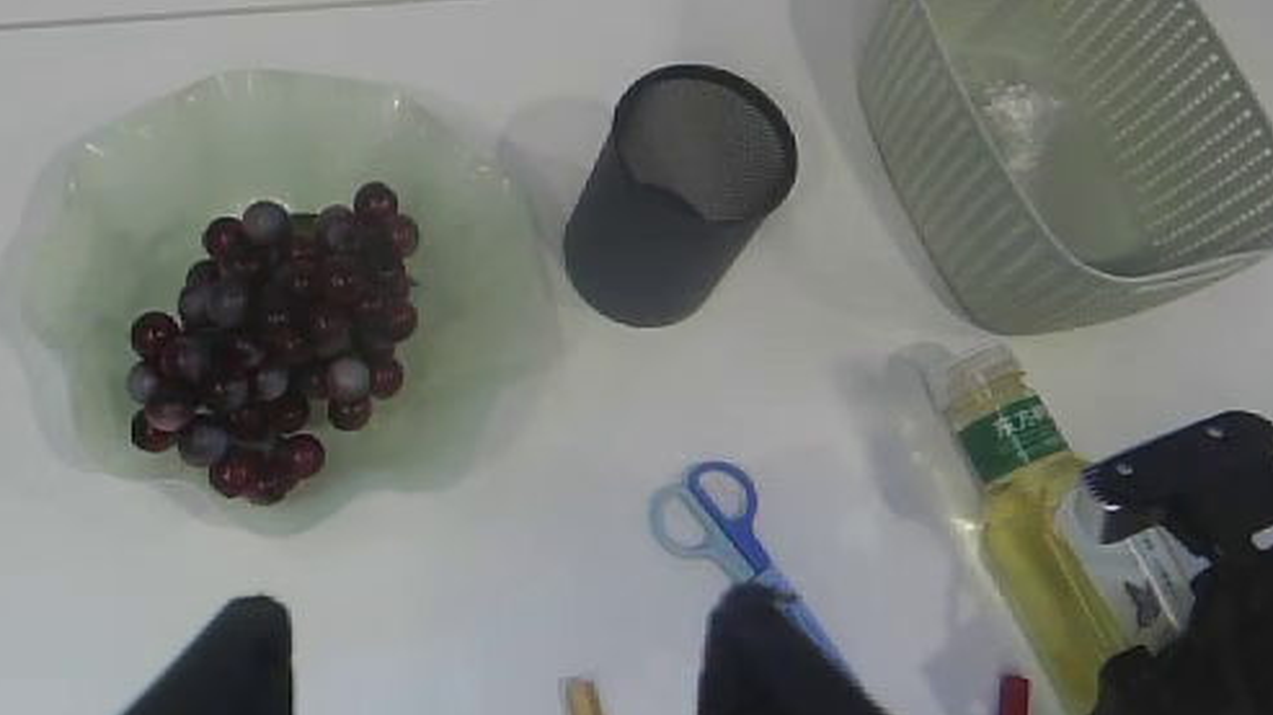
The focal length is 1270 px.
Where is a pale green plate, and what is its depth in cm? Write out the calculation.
Location: (109, 246)
Endpoints: (54, 361), (529, 222)
Apparent span = sqrt((529 - 54)^2 + (361 - 222)^2) = 495 px
Real span ≈ 21.6 cm
Depth = focal length * real span / apparent span = 1270 * 21.6 / 495 = 55.4 cm
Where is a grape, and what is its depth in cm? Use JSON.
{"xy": [151, 331], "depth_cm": 48.9}
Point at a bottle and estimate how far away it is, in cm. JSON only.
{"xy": [1085, 597], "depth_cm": 55.3}
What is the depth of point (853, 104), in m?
0.710
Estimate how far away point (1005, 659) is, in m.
0.585
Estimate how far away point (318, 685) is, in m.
0.529
